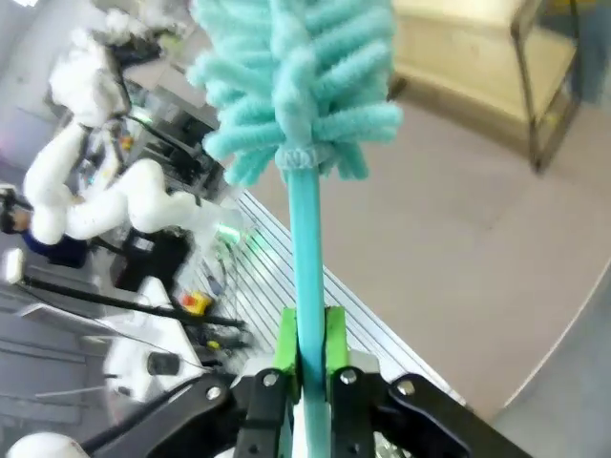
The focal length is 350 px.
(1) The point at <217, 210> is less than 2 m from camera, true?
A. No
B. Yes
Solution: B. Yes
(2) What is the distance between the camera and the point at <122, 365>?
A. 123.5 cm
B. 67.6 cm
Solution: A. 123.5 cm
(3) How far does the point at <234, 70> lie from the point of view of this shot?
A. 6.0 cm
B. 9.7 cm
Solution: B. 9.7 cm
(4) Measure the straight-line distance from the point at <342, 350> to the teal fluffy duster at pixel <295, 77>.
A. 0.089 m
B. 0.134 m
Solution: A. 0.089 m
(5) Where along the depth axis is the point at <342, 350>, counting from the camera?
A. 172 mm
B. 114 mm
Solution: B. 114 mm
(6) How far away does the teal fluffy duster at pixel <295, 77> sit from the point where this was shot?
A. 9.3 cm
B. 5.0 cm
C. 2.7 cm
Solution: A. 9.3 cm
